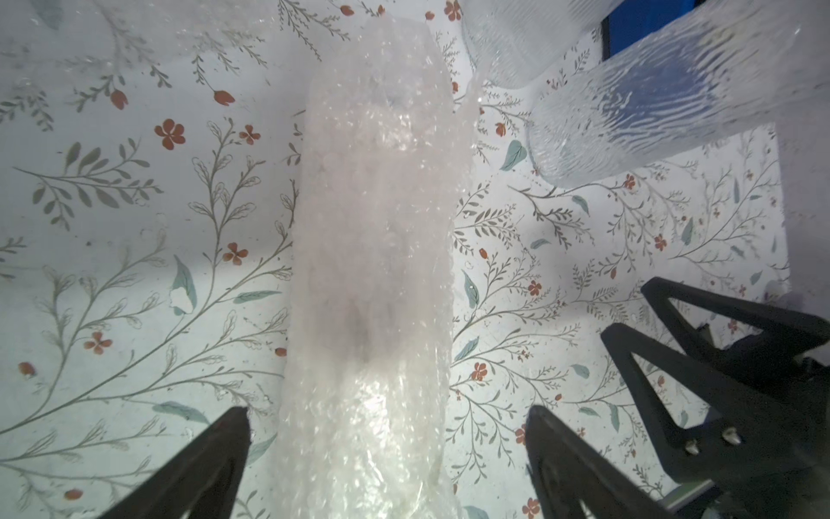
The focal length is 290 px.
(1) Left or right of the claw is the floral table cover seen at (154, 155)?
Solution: left
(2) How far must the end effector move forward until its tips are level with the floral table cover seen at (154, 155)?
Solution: Looks like 122 millimetres.
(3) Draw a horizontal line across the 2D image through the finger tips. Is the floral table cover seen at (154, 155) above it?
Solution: Yes.
